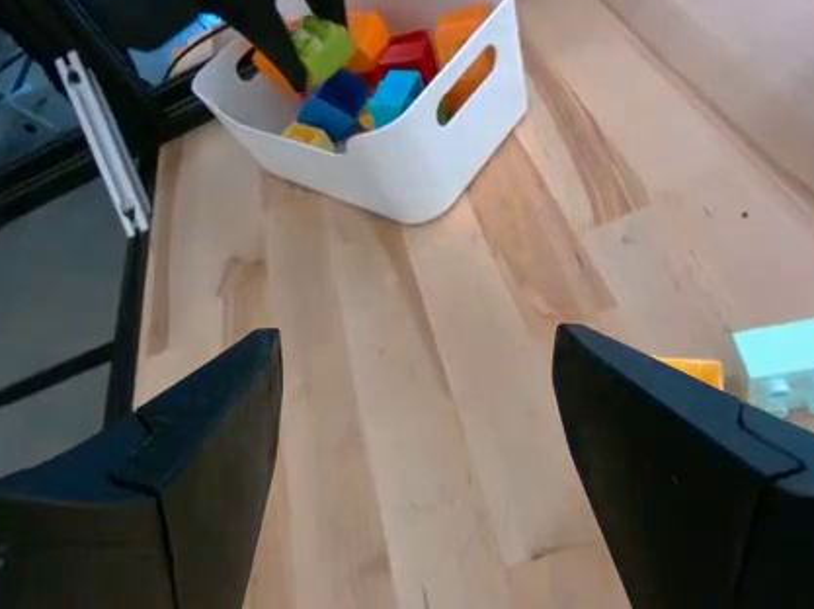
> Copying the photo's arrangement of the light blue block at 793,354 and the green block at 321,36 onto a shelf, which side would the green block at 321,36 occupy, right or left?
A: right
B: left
B
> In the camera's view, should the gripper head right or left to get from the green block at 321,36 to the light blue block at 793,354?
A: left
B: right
B
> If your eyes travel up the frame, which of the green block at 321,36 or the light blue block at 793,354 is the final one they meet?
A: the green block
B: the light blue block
A
